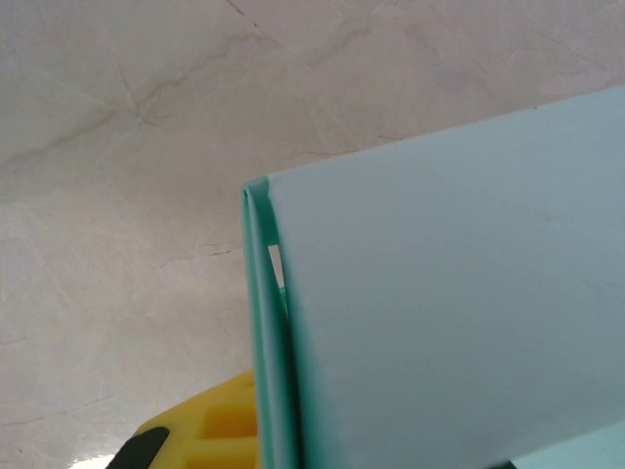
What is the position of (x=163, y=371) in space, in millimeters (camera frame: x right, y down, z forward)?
(-68, 62, 175)

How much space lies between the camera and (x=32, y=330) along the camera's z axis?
6.24 inches

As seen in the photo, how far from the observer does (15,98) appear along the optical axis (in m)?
0.15

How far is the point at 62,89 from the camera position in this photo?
0.16m

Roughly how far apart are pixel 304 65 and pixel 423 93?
69 mm

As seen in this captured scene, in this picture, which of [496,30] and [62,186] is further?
[496,30]

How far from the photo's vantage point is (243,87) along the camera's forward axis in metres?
0.18

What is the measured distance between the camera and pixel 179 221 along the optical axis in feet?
0.58

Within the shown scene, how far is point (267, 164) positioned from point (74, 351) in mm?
119

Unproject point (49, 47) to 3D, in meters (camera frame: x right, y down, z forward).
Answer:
(-0.109, -0.078, 0.158)

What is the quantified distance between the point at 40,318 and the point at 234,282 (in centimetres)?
8.2

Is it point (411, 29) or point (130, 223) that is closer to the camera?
point (130, 223)

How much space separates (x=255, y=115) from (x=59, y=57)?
84mm

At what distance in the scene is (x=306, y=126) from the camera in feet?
0.64

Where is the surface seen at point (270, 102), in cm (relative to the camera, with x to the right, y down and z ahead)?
(-2.0, -6.4, 18.8)

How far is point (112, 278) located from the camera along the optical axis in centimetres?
16.8

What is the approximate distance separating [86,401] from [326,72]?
0.622 feet

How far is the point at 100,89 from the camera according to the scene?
0.17 metres

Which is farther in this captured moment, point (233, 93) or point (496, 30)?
point (496, 30)

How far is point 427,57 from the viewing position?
215 mm

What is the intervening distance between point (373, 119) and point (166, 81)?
103 millimetres
